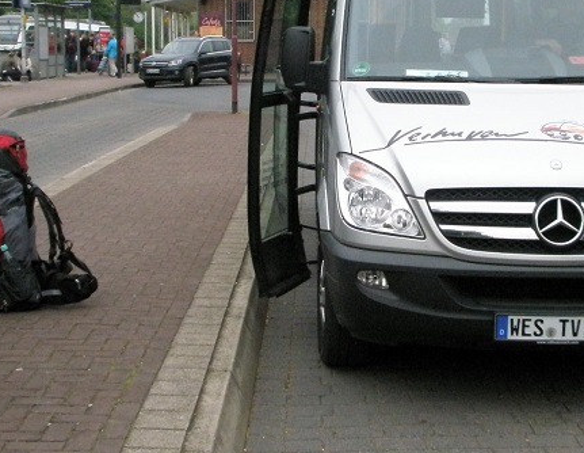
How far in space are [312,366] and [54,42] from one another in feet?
135

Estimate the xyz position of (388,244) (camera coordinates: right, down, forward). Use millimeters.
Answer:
(422, 80, 5624)

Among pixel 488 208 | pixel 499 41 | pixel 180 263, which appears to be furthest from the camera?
pixel 180 263

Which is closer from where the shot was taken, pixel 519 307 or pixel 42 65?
pixel 519 307

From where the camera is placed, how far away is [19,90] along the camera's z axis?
117 feet

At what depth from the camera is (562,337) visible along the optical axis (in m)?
5.56

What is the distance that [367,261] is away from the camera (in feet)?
18.5

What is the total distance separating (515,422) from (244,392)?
4.07ft

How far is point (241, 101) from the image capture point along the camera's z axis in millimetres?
34525

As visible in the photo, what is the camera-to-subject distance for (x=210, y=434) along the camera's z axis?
188 inches

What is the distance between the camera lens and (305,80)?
263 inches

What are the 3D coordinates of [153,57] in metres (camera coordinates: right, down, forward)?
(-4.65, -5.69, 43.36)

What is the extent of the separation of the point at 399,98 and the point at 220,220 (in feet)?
14.9

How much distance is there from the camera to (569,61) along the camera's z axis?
6.55 m

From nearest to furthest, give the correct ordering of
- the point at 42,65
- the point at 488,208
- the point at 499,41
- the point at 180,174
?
the point at 488,208 → the point at 499,41 → the point at 180,174 → the point at 42,65

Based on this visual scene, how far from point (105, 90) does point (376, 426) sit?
3350cm

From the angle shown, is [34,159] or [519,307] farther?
[34,159]

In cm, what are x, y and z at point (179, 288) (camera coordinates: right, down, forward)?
(-66, 36, 761)

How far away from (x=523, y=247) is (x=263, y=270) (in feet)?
6.36

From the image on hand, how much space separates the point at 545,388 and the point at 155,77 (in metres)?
37.4

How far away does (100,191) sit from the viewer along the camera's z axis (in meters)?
12.3

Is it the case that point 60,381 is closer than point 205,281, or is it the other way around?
point 60,381

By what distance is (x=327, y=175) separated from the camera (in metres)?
6.31
